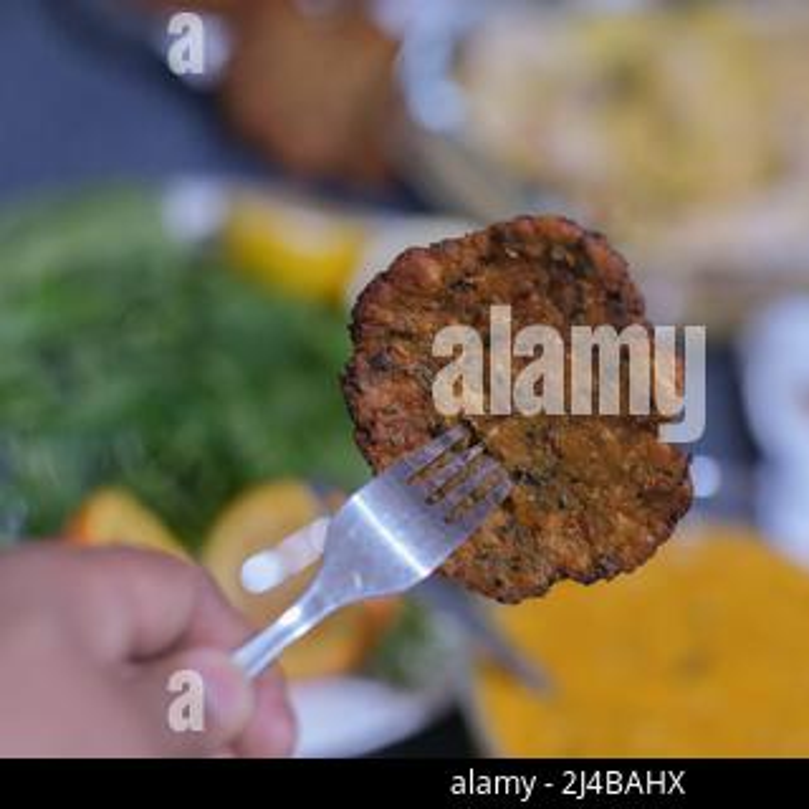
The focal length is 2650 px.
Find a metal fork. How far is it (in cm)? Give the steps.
Pixel: (390, 537)
Endpoints: (241, 666), (484, 453)
Apparent size = √((484 − 241)² + (666 − 453)²) = 323 px
Physical size ≈ 6.9 cm
Distance = focal length × physical size / apparent size = 2650 × 6.9 / 323 = 56.6 cm
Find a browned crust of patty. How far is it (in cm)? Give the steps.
Pixel: (544, 456)
Endpoints: (438, 243), (610, 577)
Apparent size = √((610 − 438)² + (577 − 243)²) = 376 px
Physical size ≈ 7.8 cm
Distance = focal length × physical size / apparent size = 2650 × 7.8 / 376 = 55.0 cm
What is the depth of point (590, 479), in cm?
55.8
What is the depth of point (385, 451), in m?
0.561
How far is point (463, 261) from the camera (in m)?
0.545
